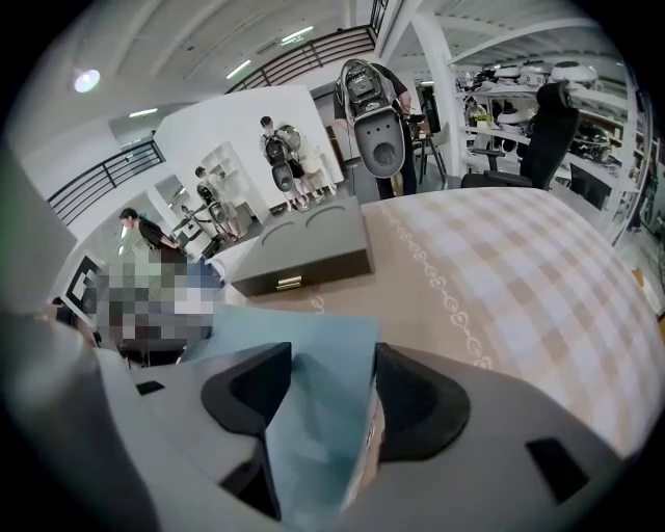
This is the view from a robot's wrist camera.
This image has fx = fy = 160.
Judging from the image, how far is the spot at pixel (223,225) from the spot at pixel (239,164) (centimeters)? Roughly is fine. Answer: Approximately 115cm.
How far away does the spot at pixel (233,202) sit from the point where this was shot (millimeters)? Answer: Approximately 2627mm.
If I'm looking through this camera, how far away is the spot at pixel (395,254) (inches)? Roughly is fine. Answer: Approximately 9in.
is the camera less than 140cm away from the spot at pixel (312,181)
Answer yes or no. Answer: No.
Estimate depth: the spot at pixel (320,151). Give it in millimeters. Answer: Approximately 2242mm.
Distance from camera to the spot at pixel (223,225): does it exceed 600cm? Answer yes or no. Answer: No.
